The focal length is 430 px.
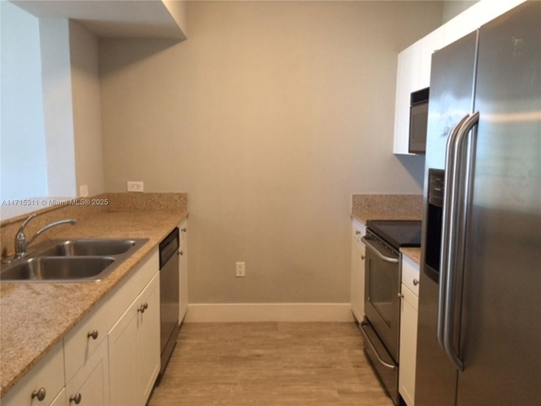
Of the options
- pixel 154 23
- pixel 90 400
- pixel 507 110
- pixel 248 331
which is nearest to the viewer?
pixel 507 110

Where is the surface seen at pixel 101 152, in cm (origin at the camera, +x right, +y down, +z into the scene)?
(-131, -39, 330)

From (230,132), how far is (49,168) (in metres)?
1.30

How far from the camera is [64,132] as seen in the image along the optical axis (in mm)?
2807

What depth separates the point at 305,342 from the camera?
3156 mm

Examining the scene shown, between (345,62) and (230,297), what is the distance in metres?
2.10

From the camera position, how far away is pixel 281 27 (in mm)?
3266

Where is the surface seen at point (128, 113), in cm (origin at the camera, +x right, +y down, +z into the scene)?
(-110, -69, 329)

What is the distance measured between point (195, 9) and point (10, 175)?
178 centimetres

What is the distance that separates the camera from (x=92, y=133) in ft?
10.2

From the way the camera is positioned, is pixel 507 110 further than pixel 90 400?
No

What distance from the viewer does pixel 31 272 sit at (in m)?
1.97

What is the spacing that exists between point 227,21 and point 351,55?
99 centimetres

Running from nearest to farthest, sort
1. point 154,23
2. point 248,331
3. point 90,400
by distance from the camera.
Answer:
1. point 90,400
2. point 154,23
3. point 248,331

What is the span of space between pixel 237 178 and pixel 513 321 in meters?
2.52

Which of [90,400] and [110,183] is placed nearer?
[90,400]

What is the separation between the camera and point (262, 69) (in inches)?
130

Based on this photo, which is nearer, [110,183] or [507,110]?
[507,110]

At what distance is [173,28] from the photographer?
2930 mm

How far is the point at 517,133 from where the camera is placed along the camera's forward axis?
106cm

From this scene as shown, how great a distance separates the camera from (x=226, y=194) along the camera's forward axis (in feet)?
11.2

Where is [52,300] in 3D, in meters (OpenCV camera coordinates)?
(-0.72, 0.32, 1.41)

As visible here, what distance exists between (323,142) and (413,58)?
2.91ft
